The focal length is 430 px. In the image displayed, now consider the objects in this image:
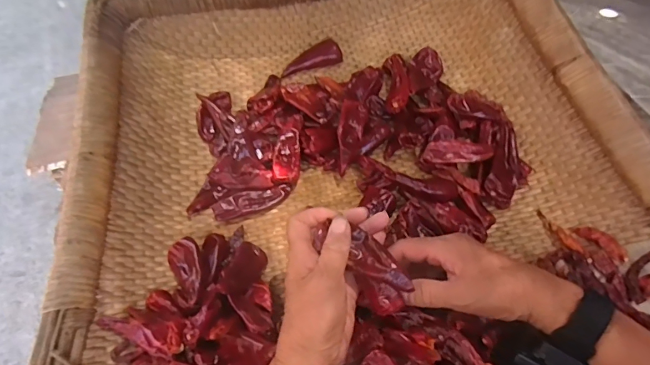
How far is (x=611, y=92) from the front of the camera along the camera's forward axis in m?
0.457

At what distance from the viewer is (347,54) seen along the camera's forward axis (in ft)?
2.068

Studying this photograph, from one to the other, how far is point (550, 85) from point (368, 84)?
0.707 feet

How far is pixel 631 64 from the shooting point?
1.398m

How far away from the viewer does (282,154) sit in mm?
524

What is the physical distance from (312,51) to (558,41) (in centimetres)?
30.9

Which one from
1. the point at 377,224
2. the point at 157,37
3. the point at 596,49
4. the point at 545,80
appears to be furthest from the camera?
the point at 596,49

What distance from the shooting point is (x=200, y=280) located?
1.372 feet

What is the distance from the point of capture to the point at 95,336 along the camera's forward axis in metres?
0.391

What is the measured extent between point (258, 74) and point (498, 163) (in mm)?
345

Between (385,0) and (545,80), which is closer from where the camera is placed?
(545,80)

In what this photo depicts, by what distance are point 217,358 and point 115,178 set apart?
228mm

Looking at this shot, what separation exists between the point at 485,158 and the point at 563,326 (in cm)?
21.6

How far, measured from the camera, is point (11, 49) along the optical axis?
1686 millimetres

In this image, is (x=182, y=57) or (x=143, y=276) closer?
(x=143, y=276)

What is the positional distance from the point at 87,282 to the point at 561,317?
40.9cm

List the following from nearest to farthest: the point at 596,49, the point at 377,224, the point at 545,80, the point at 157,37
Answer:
the point at 377,224
the point at 545,80
the point at 157,37
the point at 596,49

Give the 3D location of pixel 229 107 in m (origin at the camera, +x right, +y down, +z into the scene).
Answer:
(-0.130, -0.102, 0.575)

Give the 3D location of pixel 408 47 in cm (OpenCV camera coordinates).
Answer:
(12.1, -19.8, 62.8)

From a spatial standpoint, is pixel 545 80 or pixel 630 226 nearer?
pixel 630 226

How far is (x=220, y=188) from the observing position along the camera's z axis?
51.6cm

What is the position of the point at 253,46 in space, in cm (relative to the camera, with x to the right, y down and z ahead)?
(-10.4, -19.7, 61.7)

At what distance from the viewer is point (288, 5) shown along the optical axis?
0.578 meters
